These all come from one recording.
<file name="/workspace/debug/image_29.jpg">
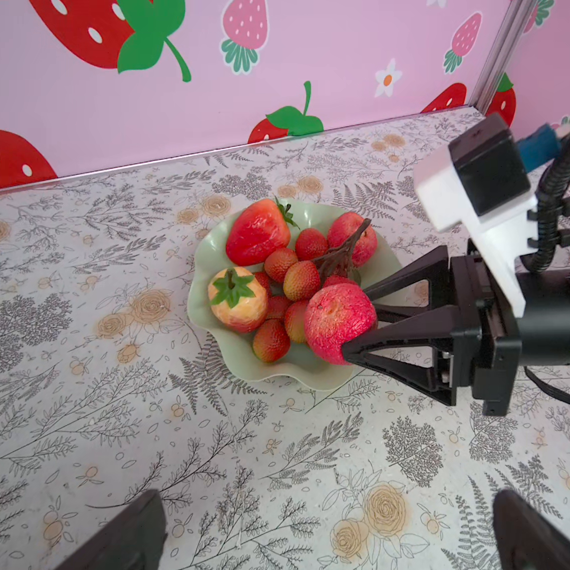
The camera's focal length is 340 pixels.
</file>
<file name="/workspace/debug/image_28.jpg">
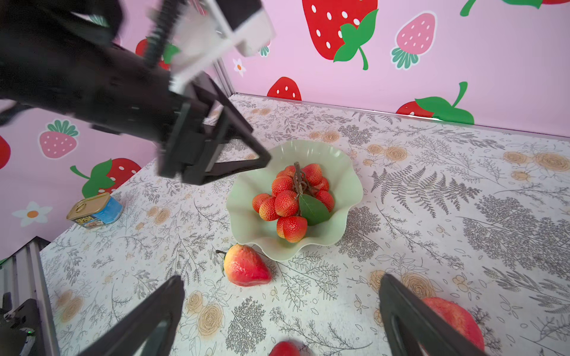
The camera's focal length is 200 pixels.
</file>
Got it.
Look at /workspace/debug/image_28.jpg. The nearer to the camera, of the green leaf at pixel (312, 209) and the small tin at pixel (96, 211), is the green leaf.
